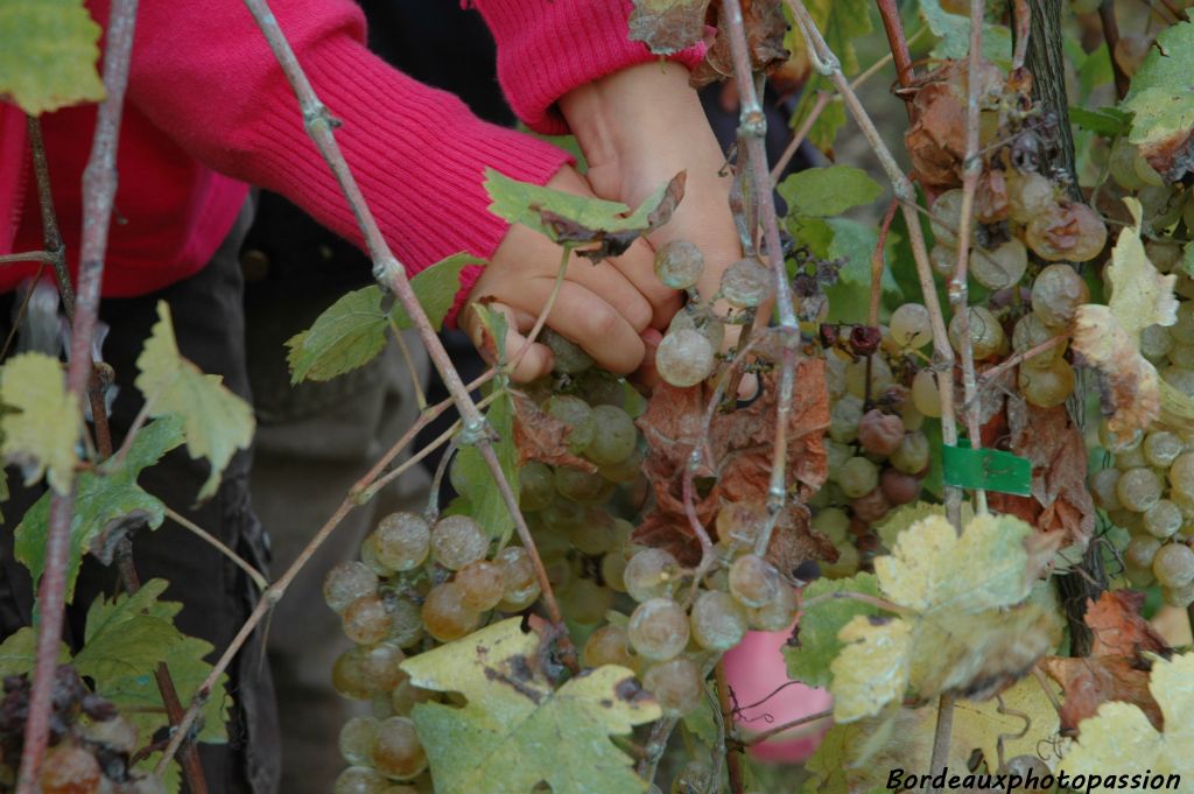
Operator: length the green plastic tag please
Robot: 32 mm
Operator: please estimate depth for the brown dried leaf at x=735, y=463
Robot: 690 mm
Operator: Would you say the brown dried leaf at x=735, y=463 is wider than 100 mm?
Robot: nope
